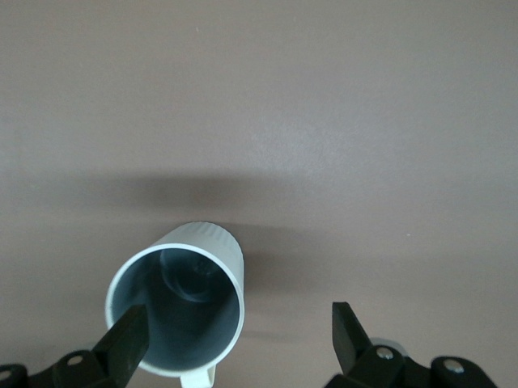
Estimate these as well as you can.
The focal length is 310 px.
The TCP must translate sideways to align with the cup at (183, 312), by 5.3cm left.
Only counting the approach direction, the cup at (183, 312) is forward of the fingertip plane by 9.3cm.
